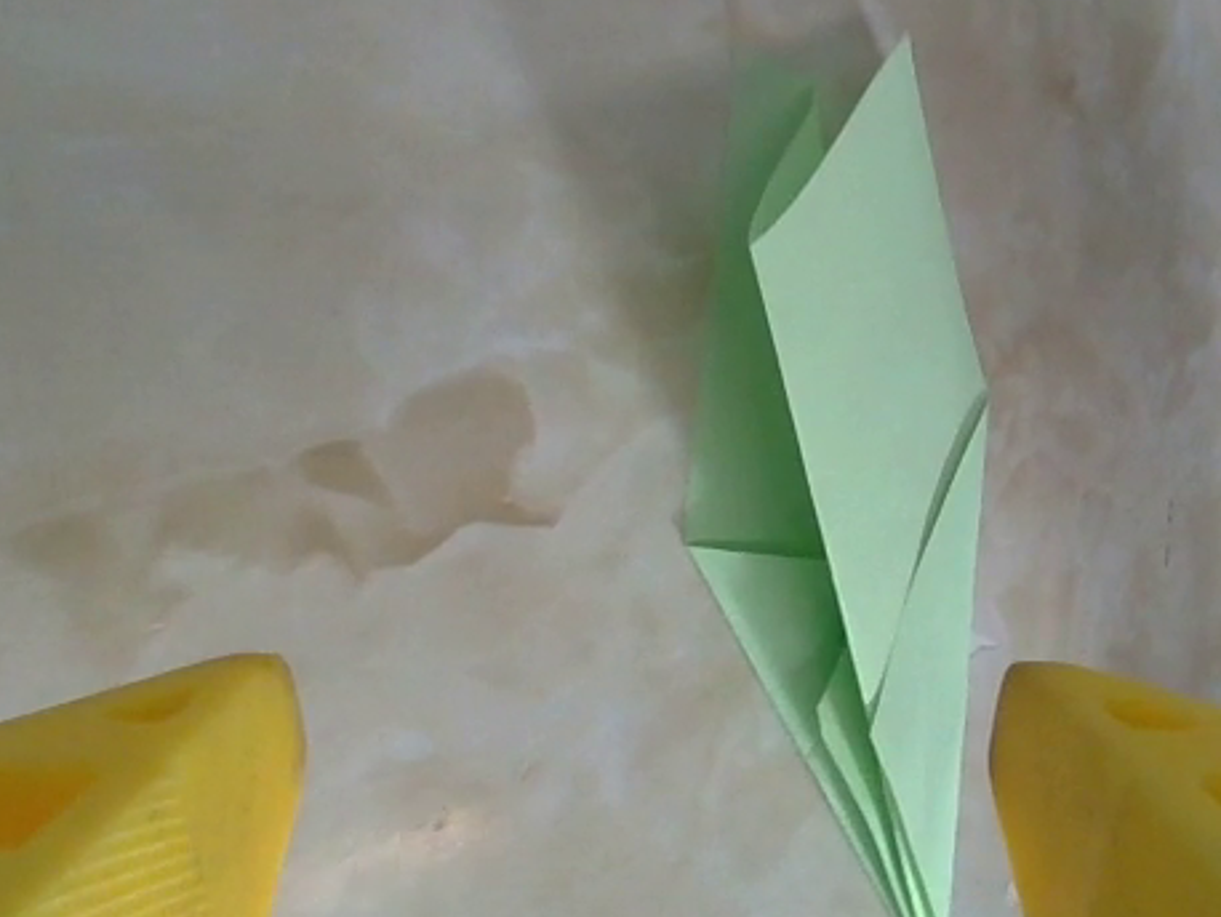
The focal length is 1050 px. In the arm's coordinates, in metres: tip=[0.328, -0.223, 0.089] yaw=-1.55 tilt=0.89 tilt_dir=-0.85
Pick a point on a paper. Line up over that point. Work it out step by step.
Paper: at (843, 406)
Spot straight below the gripper: (295, 597)
Offset right in the image ~ 0.092 m
Offset up in the image ~ 0.026 m
Image right, in the arm's axes = (cos(yaw), sin(yaw)) = (cos(-1.55), sin(-1.55)) = (0.021, -1.000)
Image up, in the arm's axes = (-sin(yaw), cos(yaw)) = (1.000, 0.021)
Move = offset right * image right + offset up * image up = 0.092 * (0.021, -1.000) + 0.026 * (1.000, 0.021) = (0.028, -0.091) m
Goal = tip + move = (0.328, -0.223) + (0.028, -0.091) = (0.356, -0.314) m
Distance to move = sqrt(0.028**2 + (-0.091)**2) = 0.095 m
Lined up before the move (within 0.02 m)? 0.095 >= 0.02, so no
